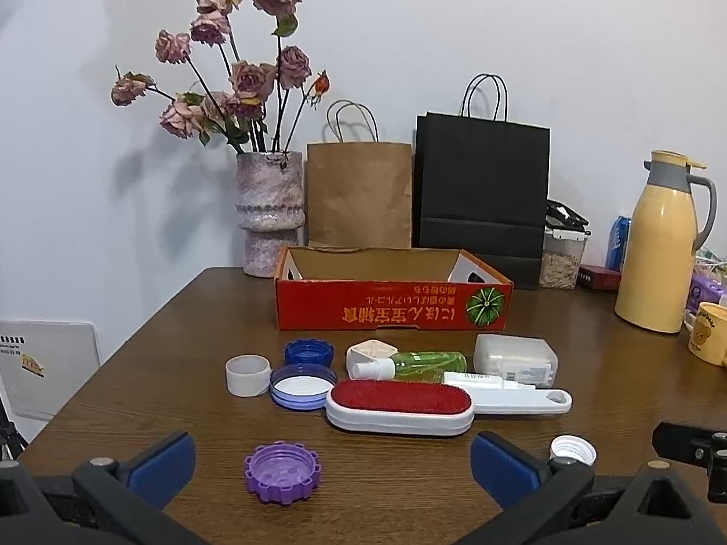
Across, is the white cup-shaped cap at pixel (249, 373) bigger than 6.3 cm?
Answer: Nope
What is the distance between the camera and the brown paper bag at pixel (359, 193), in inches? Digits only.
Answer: 31.6
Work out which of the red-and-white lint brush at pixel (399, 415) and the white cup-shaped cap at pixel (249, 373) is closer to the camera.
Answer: red-and-white lint brush
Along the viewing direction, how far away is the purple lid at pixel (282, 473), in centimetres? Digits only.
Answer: 29.1
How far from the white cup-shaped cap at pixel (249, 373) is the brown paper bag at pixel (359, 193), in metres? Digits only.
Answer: 0.493
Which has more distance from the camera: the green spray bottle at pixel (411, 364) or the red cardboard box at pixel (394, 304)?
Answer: red cardboard box
